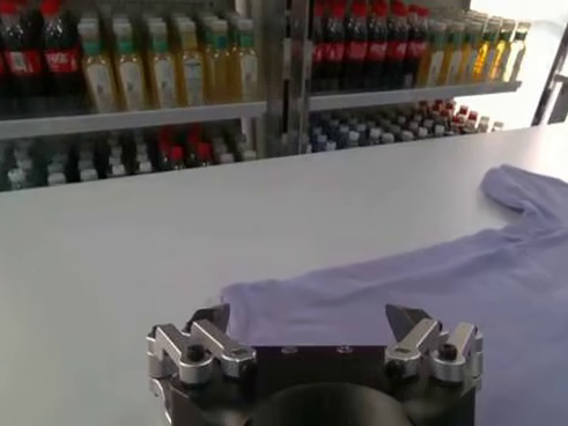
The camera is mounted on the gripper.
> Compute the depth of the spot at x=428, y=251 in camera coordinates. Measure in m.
0.374 metres
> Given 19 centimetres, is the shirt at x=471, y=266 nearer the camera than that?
no
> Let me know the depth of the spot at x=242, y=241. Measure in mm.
377 millimetres
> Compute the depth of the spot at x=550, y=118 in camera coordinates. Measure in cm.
128.6 centimetres
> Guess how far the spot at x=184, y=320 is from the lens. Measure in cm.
29.0 centimetres
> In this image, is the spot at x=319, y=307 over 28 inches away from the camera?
no
